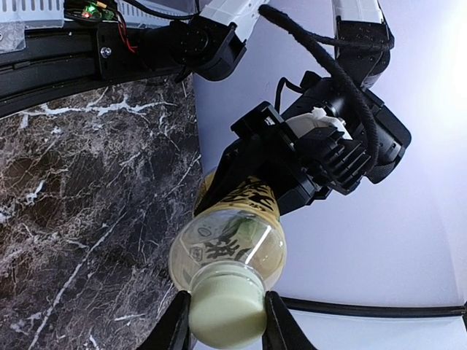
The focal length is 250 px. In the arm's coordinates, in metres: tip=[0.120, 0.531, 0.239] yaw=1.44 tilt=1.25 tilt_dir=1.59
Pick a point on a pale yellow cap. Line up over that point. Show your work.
Pale yellow cap: at (228, 311)
Going straight down, the gripper lands: left of the image
Offset right in the image: about -0.013 m, after correcting for the viewing angle (in raw pixels, the point is right of the landing spot)
Offset up in the image: about 0.010 m
Image right, in the arm's axes = (cos(yaw), sin(yaw)) = (cos(1.44), sin(1.44)) = (0.130, 0.991)
Image up, in the arm's axes = (-sin(yaw), cos(yaw)) = (-0.991, 0.130)
Move = offset right * image right + offset up * image up = -0.013 * (0.130, 0.991) + 0.010 * (-0.991, 0.130) = (-0.012, -0.012) m
Target = tip + move = (0.120, 0.531) + (-0.012, -0.012) = (0.108, 0.519) m
Length of the move = sqrt((-0.012)^2 + (-0.012)^2) = 0.017 m
Already lined up (within 0.02 m)? 0.017 < 0.02, so yes
